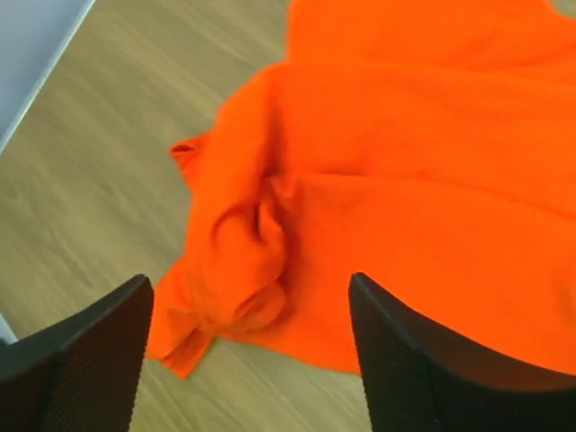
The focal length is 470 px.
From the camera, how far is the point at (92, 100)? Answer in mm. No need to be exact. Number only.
420

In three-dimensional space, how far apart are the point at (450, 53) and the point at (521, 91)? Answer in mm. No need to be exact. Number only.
52

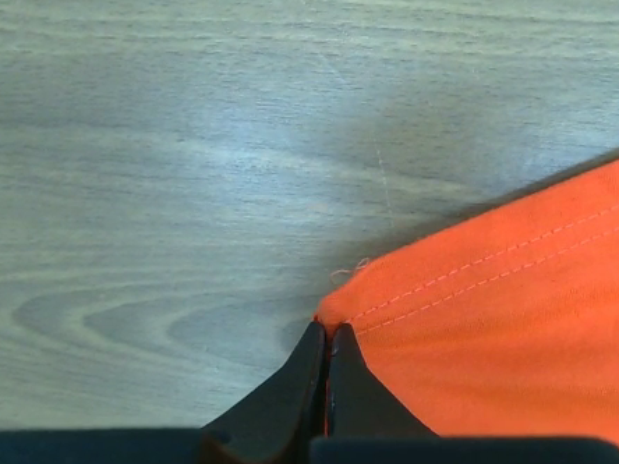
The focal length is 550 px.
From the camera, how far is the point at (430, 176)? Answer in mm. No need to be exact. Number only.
161

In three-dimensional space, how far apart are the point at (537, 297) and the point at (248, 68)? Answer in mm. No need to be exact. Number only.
109

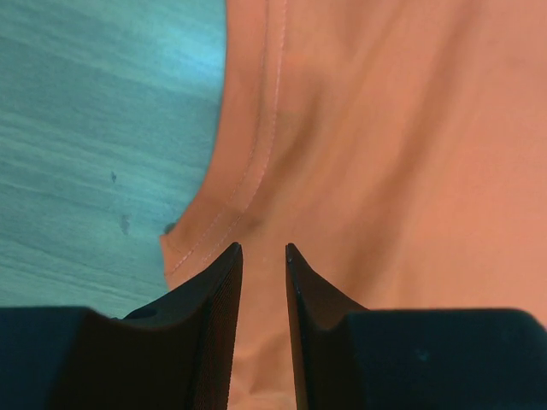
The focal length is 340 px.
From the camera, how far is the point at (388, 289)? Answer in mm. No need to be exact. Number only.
202

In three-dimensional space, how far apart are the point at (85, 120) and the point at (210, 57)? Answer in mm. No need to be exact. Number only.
67

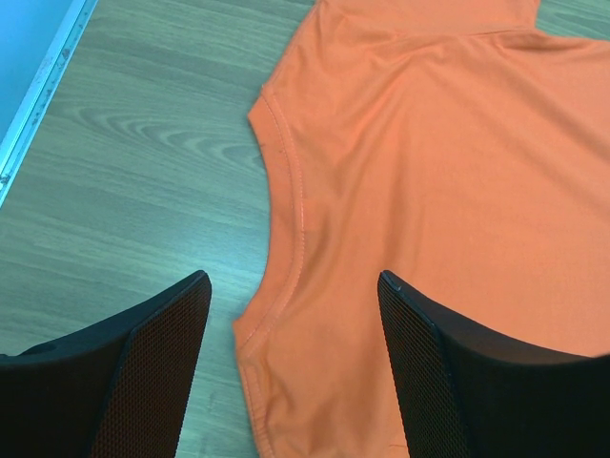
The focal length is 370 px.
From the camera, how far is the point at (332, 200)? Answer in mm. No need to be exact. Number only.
306

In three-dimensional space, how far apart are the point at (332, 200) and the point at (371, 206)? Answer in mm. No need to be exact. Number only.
33

